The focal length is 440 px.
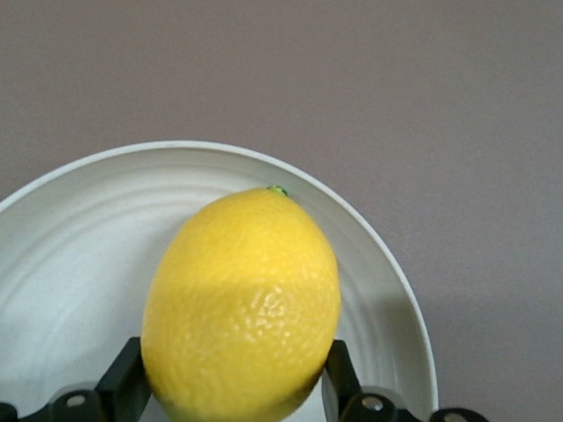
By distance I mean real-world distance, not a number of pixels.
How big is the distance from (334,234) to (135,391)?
0.344 ft

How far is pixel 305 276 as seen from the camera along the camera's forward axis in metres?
0.134

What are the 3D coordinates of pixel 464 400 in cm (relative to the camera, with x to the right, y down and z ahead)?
(9.1, 9.4, 22.1)

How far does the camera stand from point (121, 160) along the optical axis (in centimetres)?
16.2

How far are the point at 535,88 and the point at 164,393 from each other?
11.13 inches

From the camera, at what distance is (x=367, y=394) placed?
11.9 centimetres

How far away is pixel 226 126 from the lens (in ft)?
0.677

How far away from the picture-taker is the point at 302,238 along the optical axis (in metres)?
0.141

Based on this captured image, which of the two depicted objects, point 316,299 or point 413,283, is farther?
point 413,283

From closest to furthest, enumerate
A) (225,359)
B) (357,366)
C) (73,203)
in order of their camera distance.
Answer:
1. (225,359)
2. (73,203)
3. (357,366)

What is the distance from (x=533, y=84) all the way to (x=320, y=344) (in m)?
0.242

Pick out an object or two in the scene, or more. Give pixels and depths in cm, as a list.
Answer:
- lemon [242, 310]: 12.1 cm
- beige plate [34, 258]: 15.3 cm

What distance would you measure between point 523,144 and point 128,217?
0.763ft

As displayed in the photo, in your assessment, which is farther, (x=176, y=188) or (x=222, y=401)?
(x=176, y=188)

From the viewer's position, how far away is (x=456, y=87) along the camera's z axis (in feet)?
0.853

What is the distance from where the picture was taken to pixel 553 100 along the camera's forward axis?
0.935ft

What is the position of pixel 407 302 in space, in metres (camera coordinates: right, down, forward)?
(0.056, 0.041, 0.199)

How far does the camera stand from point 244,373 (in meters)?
0.119
